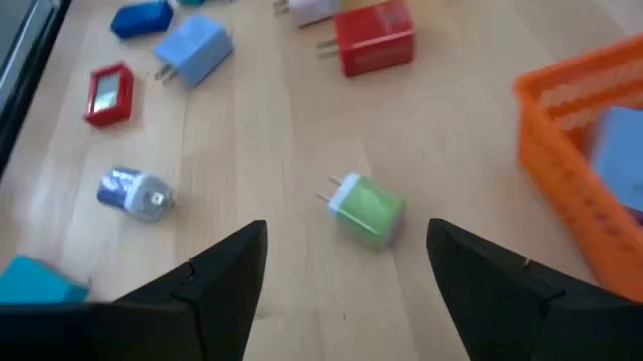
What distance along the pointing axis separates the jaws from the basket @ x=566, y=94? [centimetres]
7.4 cm

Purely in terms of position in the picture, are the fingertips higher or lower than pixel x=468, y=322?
higher

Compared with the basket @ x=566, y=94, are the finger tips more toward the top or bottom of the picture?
bottom

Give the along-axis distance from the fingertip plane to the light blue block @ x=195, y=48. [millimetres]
201 mm

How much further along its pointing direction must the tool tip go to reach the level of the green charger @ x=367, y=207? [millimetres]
62 mm

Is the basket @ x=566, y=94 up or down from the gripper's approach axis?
up

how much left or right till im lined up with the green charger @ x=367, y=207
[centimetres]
1.4 cm to the right

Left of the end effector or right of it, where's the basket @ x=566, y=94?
right

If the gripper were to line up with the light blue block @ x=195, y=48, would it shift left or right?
left

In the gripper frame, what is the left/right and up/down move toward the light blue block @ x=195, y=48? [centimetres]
11.7 cm to the left; 6.2 cm up

